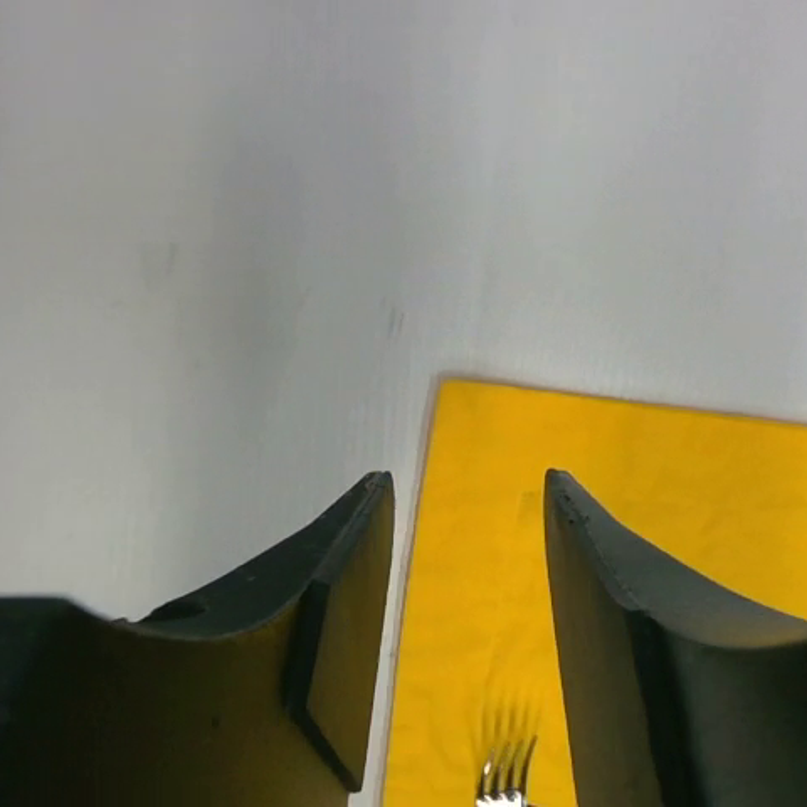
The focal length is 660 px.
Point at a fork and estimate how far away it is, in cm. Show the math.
Position in the image: (505, 777)
Endpoints: (483, 770), (528, 773)
Apparent size = √((528 - 483)² + (773 - 770)²) = 45 px
Actual size ≈ 2.2 cm
Depth = focal length · actual size / apparent size = 660 · 2.2 / 45 = 32.3 cm
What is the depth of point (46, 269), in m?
0.237
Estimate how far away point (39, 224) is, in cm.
23.4
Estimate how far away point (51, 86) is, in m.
0.228
